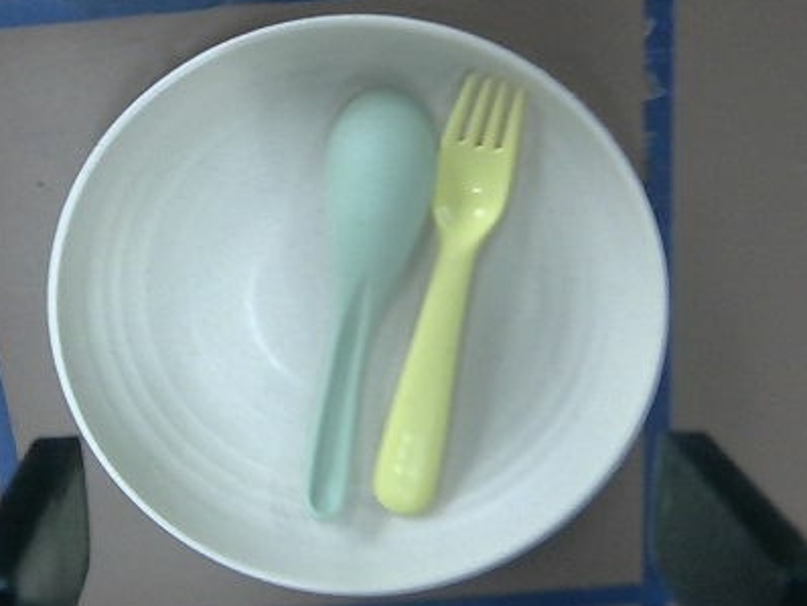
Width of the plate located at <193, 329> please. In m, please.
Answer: 0.199 m.
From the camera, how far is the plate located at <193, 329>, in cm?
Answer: 33.5 cm.
